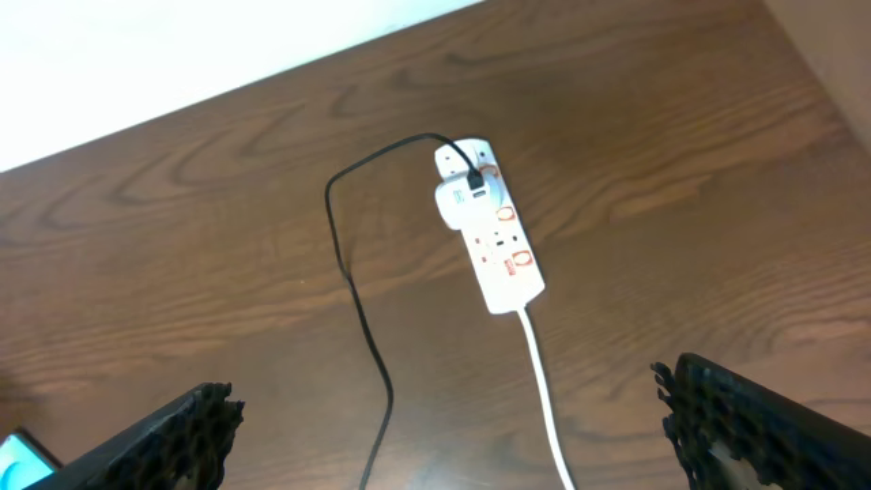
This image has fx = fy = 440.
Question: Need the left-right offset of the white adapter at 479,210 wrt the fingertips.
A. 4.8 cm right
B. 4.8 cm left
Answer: A.

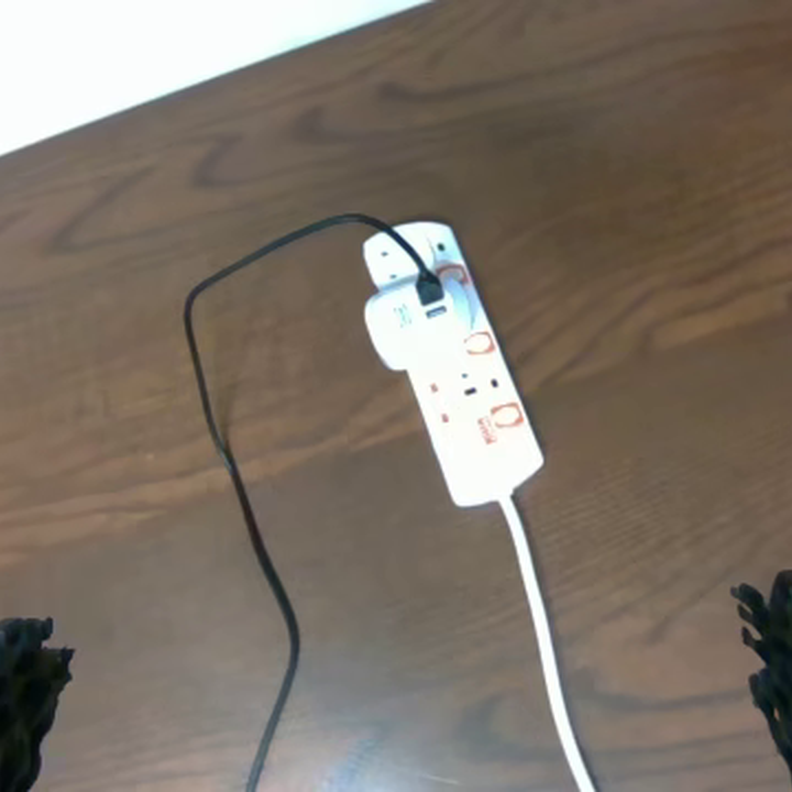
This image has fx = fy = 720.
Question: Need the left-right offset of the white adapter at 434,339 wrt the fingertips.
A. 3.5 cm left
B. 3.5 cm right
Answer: B.

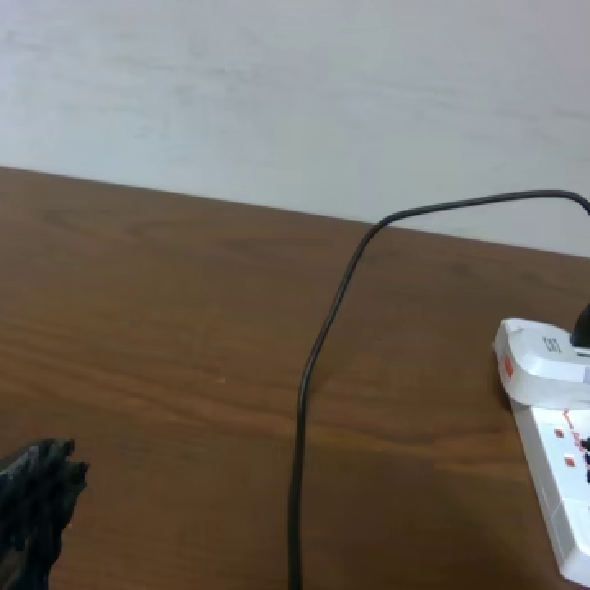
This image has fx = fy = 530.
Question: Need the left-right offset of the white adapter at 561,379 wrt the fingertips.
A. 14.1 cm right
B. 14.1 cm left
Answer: A.

